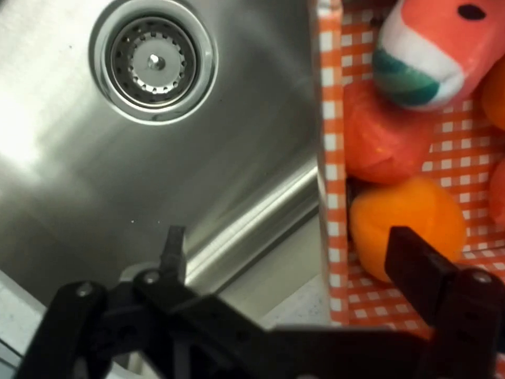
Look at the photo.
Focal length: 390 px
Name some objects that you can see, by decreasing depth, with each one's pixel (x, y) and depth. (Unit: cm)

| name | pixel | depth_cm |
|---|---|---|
| metal sink strainer | [152, 62] | 37.7 |
| orange plush toy | [417, 203] | 18.7 |
| orange plush toy | [385, 142] | 16.9 |

